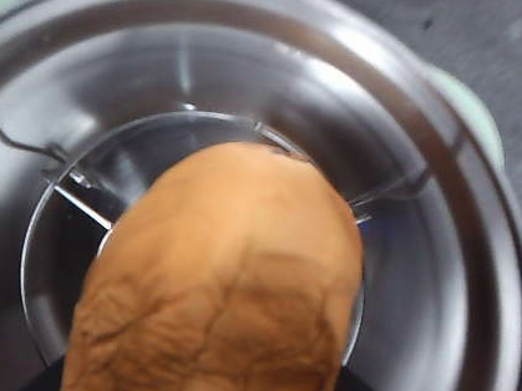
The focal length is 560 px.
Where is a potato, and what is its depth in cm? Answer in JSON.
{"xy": [214, 344], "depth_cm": 8.5}
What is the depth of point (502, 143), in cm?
24.3
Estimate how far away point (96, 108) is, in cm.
14.9
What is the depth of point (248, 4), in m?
0.12
